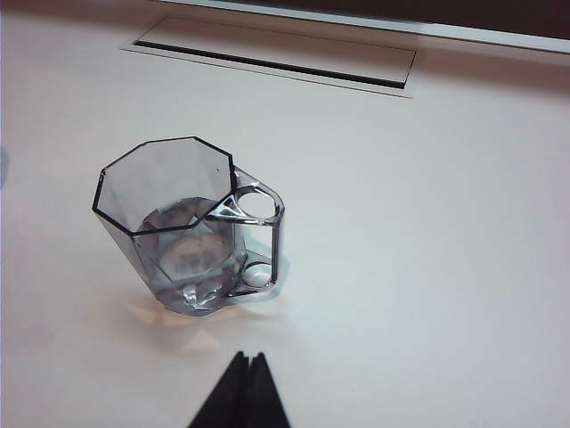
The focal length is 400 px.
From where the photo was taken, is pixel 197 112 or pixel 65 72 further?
pixel 65 72

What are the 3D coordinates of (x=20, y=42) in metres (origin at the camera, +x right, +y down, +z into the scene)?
(-0.384, -0.243, 0.576)

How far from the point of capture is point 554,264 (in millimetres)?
305

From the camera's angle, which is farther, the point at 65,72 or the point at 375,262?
the point at 65,72

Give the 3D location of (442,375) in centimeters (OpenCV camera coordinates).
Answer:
(9.5, 10.2, 25.4)

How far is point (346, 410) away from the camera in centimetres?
24.2

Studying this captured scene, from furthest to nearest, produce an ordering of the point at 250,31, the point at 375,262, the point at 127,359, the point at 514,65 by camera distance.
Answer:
the point at 250,31
the point at 514,65
the point at 375,262
the point at 127,359

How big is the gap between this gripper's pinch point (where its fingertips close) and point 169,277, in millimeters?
159

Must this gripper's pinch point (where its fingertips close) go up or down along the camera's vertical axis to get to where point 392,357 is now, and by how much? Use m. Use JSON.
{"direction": "down", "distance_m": 0.056}

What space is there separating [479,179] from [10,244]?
1.332 ft

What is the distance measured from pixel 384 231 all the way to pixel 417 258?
0.03 metres

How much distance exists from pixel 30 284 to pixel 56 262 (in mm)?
23

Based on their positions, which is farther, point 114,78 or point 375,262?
point 114,78

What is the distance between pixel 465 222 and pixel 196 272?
221mm

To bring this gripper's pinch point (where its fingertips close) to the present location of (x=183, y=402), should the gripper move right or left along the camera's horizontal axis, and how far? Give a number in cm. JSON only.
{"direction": "left", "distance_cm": 5.6}

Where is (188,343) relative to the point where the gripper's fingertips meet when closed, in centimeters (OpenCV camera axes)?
(-5.9, 5.1, 17.7)

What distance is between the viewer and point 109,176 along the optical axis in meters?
0.24

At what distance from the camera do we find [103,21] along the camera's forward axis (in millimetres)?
610

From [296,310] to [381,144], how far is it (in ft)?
0.66

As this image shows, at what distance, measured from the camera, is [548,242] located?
31.8 cm

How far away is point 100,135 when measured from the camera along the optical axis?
0.43 meters

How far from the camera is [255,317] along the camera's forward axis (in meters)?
0.28

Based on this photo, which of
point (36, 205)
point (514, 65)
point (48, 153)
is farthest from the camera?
point (514, 65)

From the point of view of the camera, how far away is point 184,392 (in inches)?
9.93

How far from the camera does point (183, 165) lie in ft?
0.87

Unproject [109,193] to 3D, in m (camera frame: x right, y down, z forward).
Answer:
(-0.104, -0.011, 0.233)

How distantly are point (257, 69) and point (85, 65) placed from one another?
0.22 meters
